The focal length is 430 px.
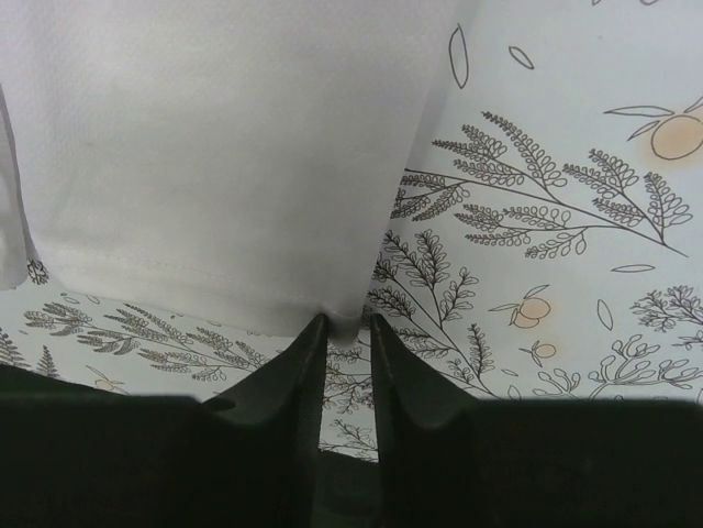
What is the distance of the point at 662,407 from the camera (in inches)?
1.31

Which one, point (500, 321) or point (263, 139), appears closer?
point (263, 139)

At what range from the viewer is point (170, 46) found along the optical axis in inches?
4.17

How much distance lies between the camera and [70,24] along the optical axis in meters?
0.106

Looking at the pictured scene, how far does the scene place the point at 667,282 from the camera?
0.125m

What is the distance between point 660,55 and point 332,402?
6.12 inches

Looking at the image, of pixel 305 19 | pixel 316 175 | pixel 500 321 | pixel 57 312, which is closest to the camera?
pixel 305 19

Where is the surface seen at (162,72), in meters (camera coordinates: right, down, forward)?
(-0.049, -0.051, 0.110)

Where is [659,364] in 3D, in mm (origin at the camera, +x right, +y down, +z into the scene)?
(104, 32, 144)

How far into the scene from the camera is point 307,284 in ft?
0.477

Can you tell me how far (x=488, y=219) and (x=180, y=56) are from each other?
9.1 cm

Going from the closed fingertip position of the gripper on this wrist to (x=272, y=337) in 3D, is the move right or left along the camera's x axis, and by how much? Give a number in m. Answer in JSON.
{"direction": "left", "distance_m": 0.028}

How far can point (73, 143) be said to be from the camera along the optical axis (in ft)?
0.415

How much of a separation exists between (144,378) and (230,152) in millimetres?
124

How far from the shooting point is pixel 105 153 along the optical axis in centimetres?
12.7

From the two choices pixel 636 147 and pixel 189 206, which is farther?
pixel 189 206

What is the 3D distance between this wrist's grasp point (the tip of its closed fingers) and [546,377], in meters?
0.075

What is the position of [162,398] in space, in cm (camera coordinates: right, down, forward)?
(-1.5, 1.0, 3.4)

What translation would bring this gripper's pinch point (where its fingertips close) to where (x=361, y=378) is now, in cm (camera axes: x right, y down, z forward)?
(0.5, 2.4, 2.1)

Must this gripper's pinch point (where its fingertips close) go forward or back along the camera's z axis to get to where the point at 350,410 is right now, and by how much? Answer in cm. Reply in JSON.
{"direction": "forward", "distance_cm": 3.5}

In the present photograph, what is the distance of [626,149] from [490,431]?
0.099 m

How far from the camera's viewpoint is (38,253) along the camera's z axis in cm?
15.4

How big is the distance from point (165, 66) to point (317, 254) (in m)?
0.066

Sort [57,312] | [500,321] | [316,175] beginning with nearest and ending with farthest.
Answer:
[316,175], [500,321], [57,312]

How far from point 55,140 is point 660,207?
0.560 feet

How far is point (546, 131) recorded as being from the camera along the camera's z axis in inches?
4.11

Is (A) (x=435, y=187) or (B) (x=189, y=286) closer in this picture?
(A) (x=435, y=187)
